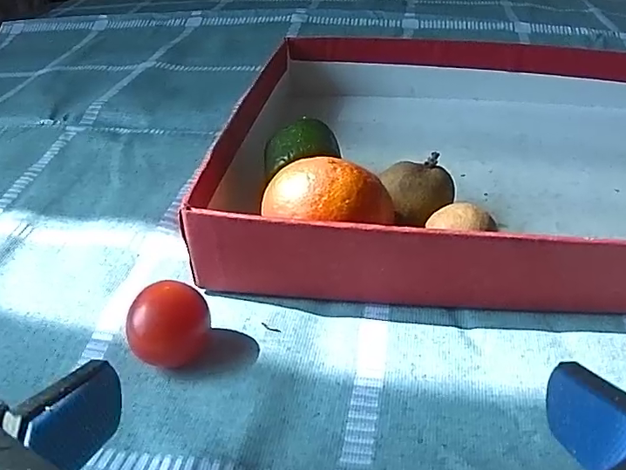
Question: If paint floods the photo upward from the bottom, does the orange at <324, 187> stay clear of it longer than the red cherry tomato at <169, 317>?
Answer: yes

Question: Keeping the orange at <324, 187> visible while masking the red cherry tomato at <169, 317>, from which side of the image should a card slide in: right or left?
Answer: left

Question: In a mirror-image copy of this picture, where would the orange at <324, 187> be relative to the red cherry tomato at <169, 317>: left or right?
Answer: left

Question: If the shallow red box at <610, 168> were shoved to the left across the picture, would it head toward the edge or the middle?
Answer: the middle

